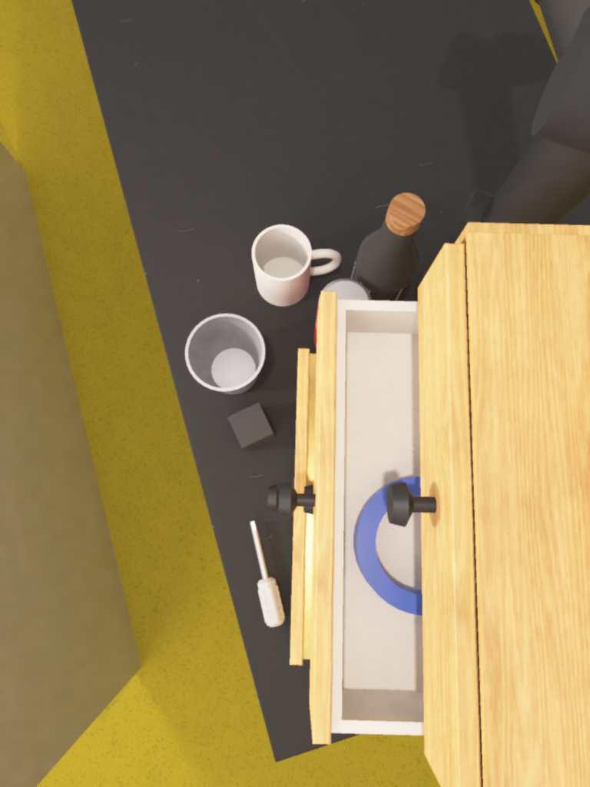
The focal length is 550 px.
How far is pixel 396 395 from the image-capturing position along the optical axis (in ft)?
1.576

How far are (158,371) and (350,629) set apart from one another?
106.7 centimetres

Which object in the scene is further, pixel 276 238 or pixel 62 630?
pixel 62 630

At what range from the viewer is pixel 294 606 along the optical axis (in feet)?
1.772

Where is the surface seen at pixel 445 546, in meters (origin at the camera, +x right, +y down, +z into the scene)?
(0.087, 0.088, 0.318)

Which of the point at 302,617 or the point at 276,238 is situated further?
the point at 276,238

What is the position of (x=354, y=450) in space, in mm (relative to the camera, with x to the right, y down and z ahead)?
(51, 49, 472)

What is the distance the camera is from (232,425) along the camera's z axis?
0.616 m

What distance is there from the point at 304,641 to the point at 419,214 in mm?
415

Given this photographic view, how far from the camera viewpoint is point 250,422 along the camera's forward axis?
61.7 cm

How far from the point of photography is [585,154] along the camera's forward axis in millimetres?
341

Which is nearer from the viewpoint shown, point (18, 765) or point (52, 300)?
point (18, 765)

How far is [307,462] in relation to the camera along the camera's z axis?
579mm

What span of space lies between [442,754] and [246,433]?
0.368 meters

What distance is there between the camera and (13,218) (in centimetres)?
131.2

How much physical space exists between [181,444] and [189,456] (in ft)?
0.120

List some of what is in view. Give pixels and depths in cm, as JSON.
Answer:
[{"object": "cup", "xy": [225, 353], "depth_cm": 66.7}, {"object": "mug", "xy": [285, 261], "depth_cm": 68.9}]

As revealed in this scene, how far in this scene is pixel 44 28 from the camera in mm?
1588
